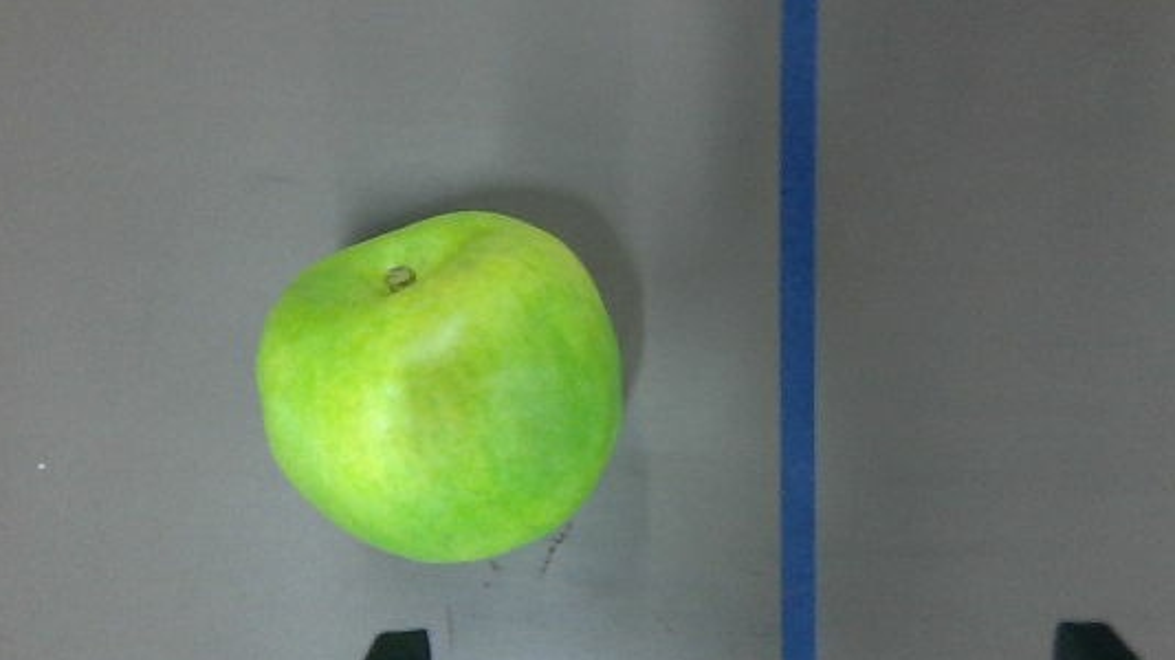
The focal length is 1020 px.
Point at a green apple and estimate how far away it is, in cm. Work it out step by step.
Location: (438, 366)
Endpoints: (273, 454), (613, 333)
Size in pixels = sqrt((613 - 273)**2 + (454 - 333)**2) = 361 px
True size ~ 8.1 cm
Depth = focal length * true size / size in pixels = 1020 * 8.1 / 361 = 22.9 cm
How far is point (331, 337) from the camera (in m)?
0.224
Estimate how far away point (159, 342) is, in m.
0.283
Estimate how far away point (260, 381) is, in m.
0.232
